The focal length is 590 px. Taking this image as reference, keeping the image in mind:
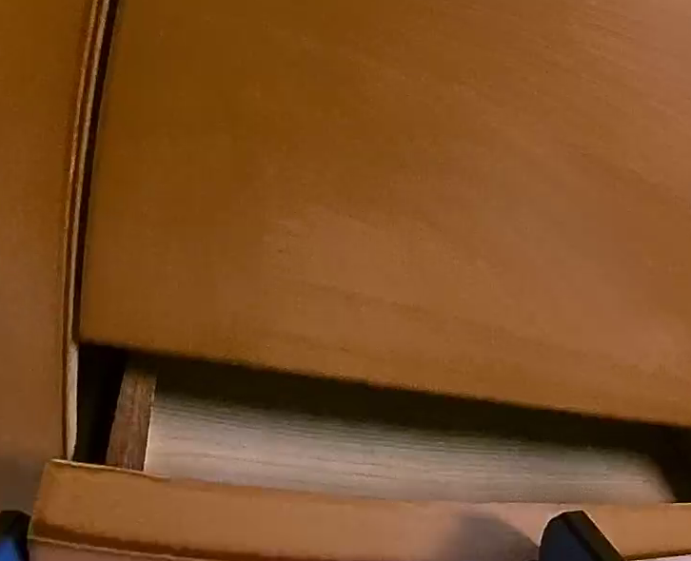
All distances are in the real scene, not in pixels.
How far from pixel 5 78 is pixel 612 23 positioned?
13.1 centimetres

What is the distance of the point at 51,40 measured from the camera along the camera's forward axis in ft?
0.323

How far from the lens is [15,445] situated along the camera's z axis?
5.89 inches

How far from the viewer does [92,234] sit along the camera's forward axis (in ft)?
0.408

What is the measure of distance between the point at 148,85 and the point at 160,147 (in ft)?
0.046

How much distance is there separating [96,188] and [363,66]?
0.063 metres

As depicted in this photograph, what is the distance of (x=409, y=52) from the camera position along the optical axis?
0.376ft

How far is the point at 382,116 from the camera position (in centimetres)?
12.1

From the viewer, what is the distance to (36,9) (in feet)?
0.308

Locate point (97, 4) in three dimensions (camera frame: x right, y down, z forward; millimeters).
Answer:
(-46, -55, 97)

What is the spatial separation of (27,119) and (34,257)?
0.033 m

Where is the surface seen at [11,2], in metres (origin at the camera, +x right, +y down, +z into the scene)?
(-0.063, -0.057, 0.092)

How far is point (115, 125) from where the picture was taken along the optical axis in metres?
0.113

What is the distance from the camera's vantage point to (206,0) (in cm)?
10.3

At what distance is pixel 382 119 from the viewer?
122mm

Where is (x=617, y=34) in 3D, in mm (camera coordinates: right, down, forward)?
(63, -58, 117)

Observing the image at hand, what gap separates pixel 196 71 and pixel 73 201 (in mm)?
39
